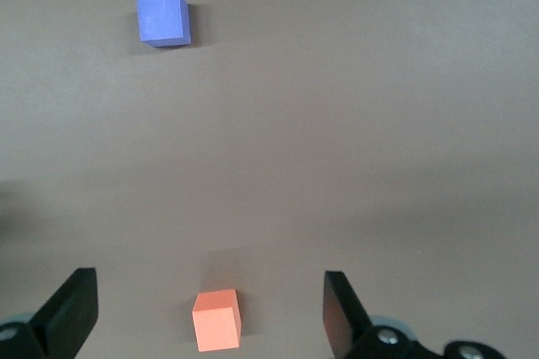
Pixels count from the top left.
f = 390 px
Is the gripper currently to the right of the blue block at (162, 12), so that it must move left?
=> yep
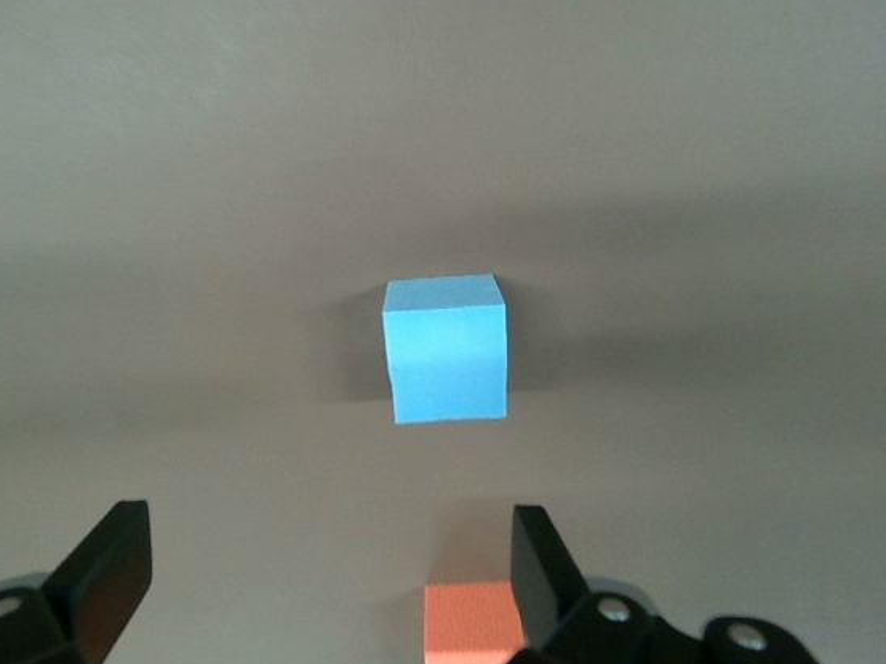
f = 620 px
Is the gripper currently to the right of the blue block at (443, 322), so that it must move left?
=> nope
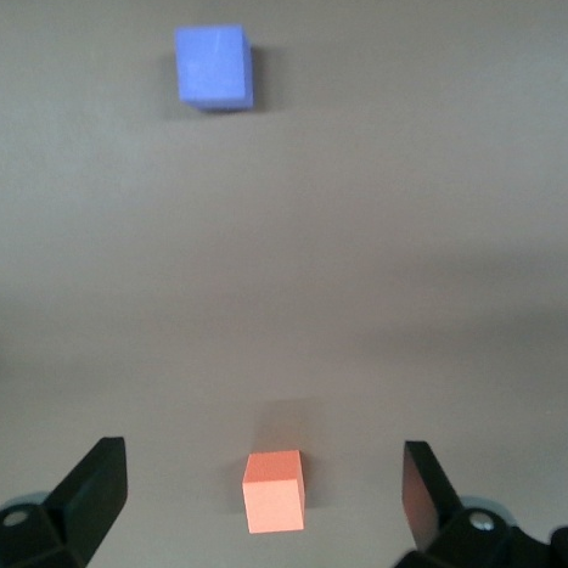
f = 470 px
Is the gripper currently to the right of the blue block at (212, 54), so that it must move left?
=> yep
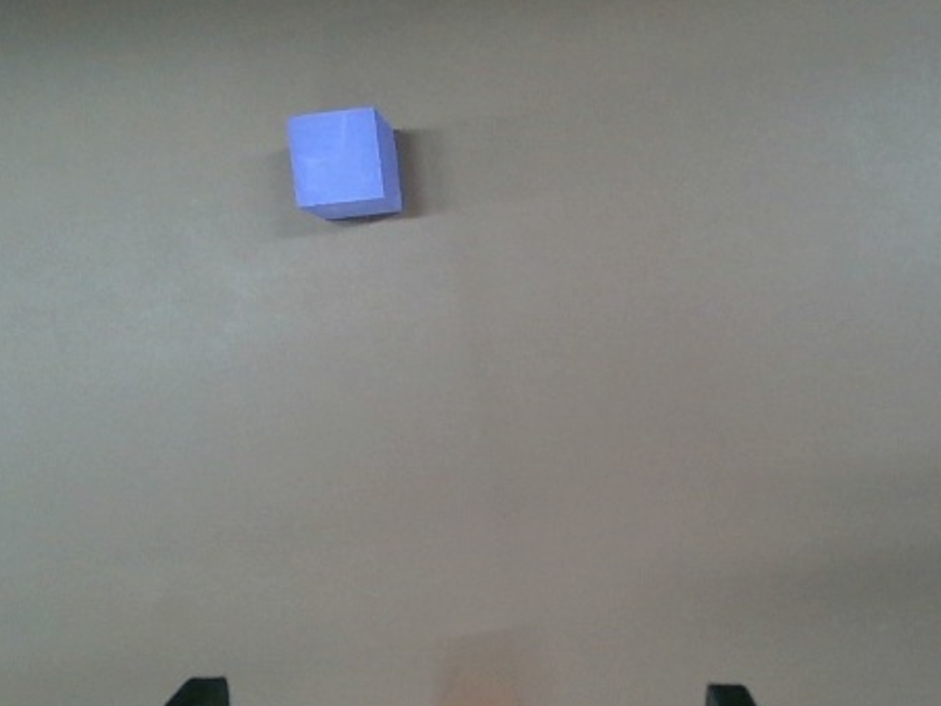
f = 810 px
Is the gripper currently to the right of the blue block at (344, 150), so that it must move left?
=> yep
